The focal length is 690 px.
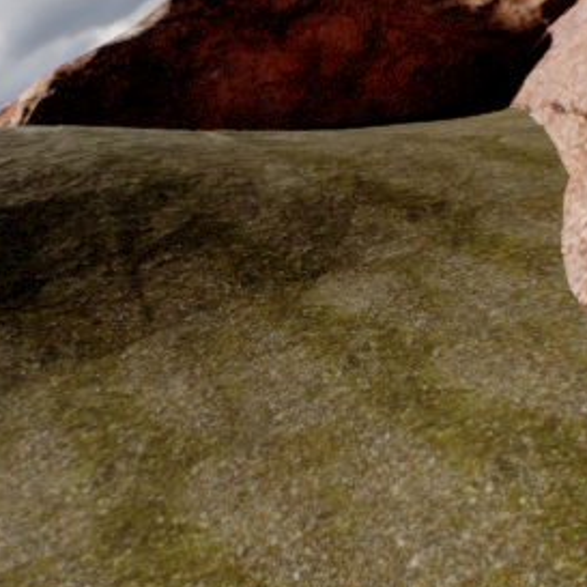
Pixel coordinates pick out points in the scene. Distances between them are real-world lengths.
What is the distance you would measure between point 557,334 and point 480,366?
1.07 m

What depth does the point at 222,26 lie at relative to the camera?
25.8 metres

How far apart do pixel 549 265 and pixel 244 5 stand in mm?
20235

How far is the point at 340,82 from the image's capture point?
26.8 meters

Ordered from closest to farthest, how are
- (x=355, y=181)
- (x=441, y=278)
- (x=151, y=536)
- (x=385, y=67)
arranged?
(x=151, y=536), (x=441, y=278), (x=355, y=181), (x=385, y=67)

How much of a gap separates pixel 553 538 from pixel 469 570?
69cm

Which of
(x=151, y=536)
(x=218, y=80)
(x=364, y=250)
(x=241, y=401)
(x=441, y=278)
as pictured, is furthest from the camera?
(x=218, y=80)

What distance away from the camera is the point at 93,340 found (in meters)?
10.5

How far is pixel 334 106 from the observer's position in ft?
85.8

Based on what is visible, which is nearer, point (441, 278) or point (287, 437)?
point (287, 437)

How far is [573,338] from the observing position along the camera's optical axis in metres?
7.91

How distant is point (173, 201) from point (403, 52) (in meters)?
17.3

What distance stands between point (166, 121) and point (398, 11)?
1089 cm

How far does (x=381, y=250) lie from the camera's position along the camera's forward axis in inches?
452

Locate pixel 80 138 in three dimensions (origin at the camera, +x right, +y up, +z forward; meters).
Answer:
(-5.01, 3.72, 16.61)

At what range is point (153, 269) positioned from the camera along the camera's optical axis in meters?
11.7

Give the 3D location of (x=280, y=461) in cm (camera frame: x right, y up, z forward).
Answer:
(-11, -176, 741)

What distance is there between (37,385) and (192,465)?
135 inches

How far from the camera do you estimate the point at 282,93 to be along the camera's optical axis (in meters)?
25.3

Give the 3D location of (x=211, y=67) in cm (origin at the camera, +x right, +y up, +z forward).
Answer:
(-287, 818, 2472)

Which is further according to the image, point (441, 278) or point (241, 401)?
point (441, 278)

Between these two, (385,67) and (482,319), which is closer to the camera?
(482,319)

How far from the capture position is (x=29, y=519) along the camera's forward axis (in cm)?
759
